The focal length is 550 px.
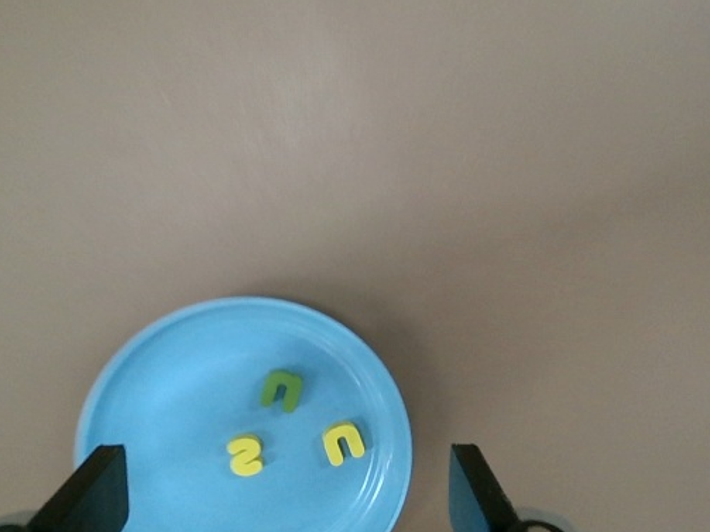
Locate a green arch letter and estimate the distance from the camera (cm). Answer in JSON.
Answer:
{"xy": [281, 378], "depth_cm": 33.8}

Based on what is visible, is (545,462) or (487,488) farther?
(545,462)

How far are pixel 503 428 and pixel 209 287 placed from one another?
0.700 feet

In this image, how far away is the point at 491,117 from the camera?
1.134 feet

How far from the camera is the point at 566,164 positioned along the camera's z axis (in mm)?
355

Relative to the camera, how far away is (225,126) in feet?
1.07

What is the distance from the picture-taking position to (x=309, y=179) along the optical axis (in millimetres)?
336

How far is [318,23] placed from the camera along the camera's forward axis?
0.33 metres

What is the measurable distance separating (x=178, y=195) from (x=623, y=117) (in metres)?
0.29

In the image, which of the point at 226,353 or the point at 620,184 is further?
the point at 620,184

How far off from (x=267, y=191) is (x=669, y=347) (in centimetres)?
28.7

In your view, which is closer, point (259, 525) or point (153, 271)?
point (153, 271)

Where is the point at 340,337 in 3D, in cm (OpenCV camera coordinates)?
(-0.9, 4.3, 33.2)

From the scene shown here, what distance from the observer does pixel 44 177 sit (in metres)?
0.32

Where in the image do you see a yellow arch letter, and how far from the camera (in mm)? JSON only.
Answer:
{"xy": [346, 435], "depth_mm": 346}

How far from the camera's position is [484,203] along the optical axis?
352mm

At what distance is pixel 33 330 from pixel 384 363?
22.0cm

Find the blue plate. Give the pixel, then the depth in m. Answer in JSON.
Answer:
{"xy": [157, 384], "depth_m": 0.333}

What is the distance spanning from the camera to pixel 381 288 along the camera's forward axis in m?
0.35

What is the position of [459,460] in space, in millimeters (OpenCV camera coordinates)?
(26, 50, 143)
